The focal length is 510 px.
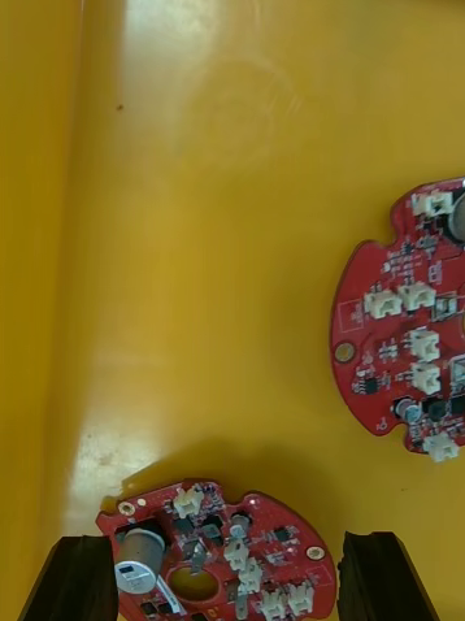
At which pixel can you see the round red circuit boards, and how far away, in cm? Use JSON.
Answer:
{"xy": [451, 316], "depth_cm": 16.0}

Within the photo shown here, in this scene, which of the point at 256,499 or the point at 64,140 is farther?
the point at 256,499

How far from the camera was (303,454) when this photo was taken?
18.5cm

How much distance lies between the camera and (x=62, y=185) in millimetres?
152

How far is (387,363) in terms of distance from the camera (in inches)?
6.32

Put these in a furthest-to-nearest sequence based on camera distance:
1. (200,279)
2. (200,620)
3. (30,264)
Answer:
(200,620)
(200,279)
(30,264)

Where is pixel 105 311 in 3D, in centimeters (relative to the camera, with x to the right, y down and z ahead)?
(-4.1, 0.0, 16.6)

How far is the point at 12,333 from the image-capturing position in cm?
14.1

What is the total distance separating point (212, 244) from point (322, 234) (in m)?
0.035

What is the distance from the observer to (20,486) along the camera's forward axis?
0.550 feet

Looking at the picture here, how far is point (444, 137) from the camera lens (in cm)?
15.2

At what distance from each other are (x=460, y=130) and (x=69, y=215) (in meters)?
0.121

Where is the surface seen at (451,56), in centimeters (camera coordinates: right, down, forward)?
(6.3, -7.3, 14.6)

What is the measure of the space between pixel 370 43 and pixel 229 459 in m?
0.142

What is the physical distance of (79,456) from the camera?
0.599ft

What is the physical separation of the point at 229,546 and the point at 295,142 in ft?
0.454

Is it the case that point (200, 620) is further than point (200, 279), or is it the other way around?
point (200, 620)

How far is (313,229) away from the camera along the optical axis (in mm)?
160
